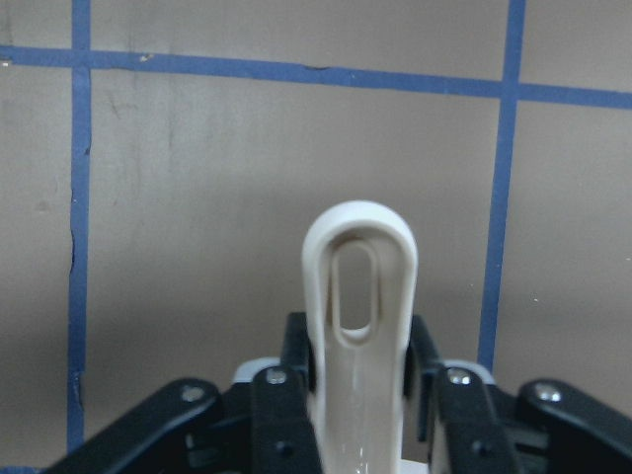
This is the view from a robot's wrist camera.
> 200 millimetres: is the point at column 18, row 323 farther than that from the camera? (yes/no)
yes
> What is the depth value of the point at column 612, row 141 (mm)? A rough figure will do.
261
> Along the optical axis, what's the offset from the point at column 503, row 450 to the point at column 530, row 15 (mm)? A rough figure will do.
176
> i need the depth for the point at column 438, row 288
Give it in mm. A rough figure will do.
262
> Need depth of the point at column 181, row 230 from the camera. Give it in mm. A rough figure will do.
257
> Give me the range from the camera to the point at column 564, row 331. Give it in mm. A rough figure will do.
265
